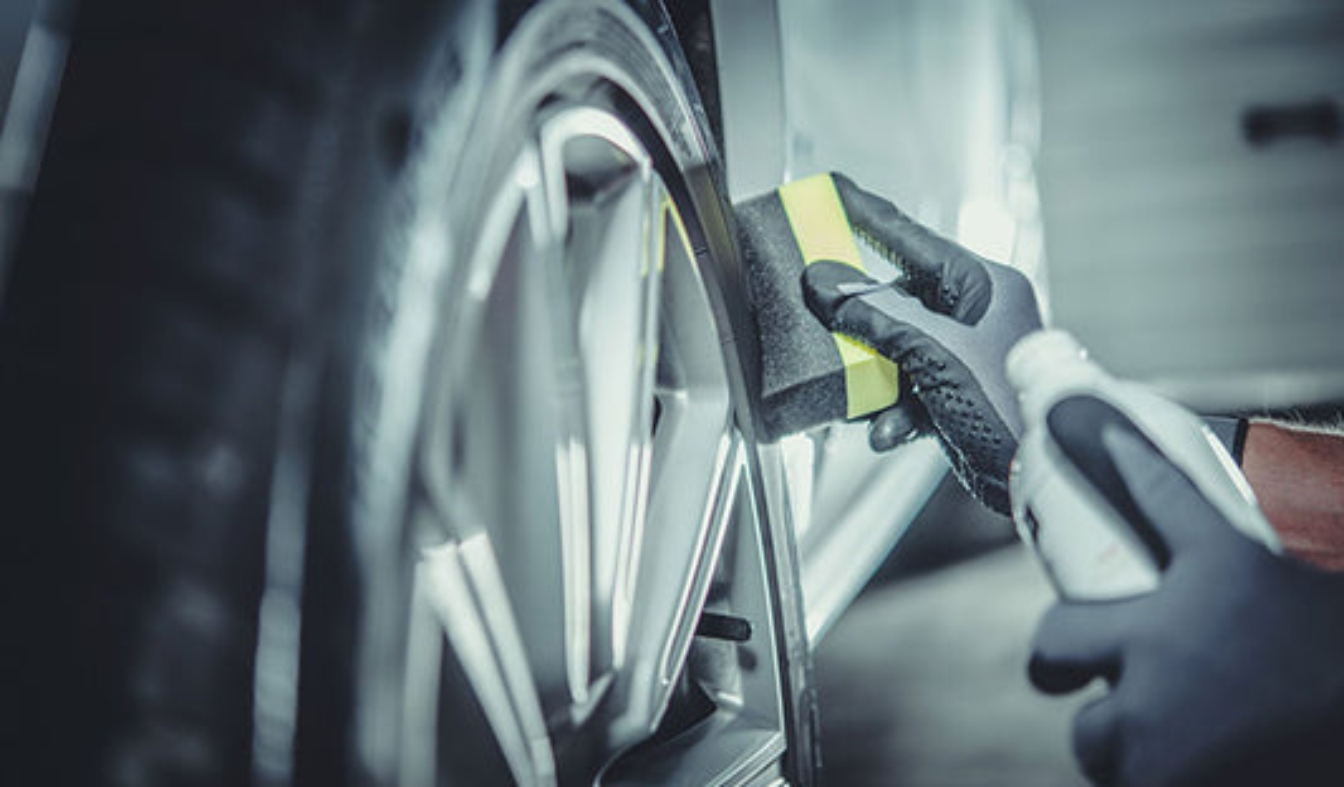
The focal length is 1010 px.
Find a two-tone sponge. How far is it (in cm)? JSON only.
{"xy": [787, 321], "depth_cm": 41.5}
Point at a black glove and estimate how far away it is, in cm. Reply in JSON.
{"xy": [934, 339], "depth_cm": 40.5}
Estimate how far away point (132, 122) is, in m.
0.205
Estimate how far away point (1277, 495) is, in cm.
44.7
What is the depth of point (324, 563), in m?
0.202
